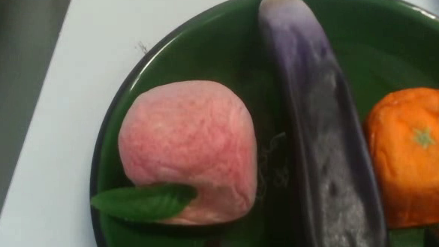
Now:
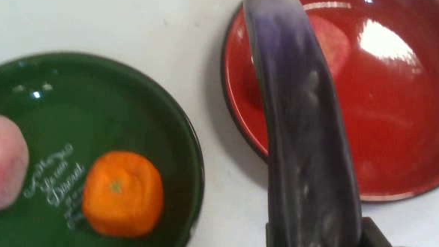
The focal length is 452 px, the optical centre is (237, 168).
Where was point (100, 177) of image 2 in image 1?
[394, 129]
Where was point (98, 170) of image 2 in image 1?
[386, 120]
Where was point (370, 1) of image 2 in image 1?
out of view
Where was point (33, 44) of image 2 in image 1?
[196, 11]
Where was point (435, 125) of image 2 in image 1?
out of view
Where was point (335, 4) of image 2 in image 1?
out of view
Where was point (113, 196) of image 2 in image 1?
[426, 151]
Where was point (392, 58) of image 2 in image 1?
out of view
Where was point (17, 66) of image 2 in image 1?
[202, 25]
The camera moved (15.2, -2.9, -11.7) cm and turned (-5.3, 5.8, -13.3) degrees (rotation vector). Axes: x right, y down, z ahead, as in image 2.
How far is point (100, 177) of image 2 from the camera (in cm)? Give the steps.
Match in image 1: (394, 129)
Lens distortion: small
Without the rotation = (394, 129) rotated by (5.3, -5.8, 13.3) degrees = (355, 120)
Disparity in x = 355 - 100 = 255 px
Pixels from centre = 355 - 237 = 118 px
Depth = (focal length * move right - pixels from centre * move ahead) / disparity = (452 * 15.2 - 118 * (-11.7)) / 255 = (6870.4 - (-1380.6)) / 255 = 8251 / 255 = 32.4 cm
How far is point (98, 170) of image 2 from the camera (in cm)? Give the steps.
Match in image 1: (386, 120)
Lens distortion: small
Without the rotation = (386, 120) rotated by (5.3, -5.8, 13.3) degrees = (350, 109)
Disparity in x = 350 - 98 = 252 px
Pixels from centre = 350 - 237 = 113 px
Depth = (focal length * move right - pixels from centre * move ahead) / disparity = (452 * 15.2 - 113 * (-11.7)) / 252 = (6870.4 - (-1322.1)) / 252 = 8192.5 / 252 = 32.5 cm
